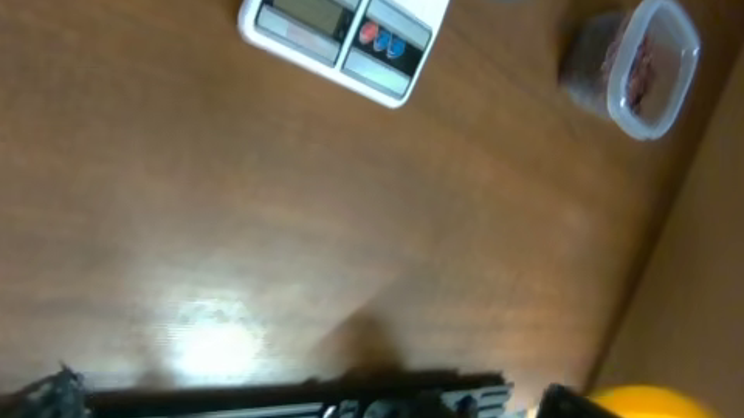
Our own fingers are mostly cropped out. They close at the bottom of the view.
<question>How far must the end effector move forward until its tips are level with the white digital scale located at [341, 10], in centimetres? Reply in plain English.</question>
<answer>The forward distance from the fingertips along the gripper's pointing direction to the white digital scale located at [341, 10] is 28.8 cm.</answer>
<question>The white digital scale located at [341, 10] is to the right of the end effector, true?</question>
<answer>Yes.</answer>
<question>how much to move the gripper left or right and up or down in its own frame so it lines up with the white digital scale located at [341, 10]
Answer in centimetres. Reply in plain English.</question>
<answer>To line the gripper up with the white digital scale located at [341, 10] in its own frame, it should move 1.6 cm to the right and 5.7 cm up.</answer>
